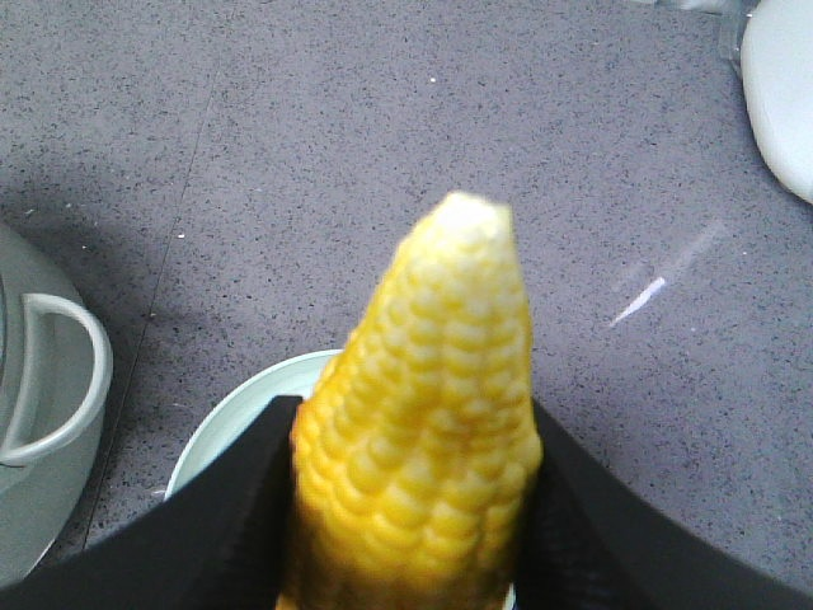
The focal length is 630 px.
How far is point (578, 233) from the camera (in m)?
0.459
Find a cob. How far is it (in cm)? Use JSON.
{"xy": [416, 441], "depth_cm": 8.5}
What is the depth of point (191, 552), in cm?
6.8
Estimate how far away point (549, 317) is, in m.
0.432
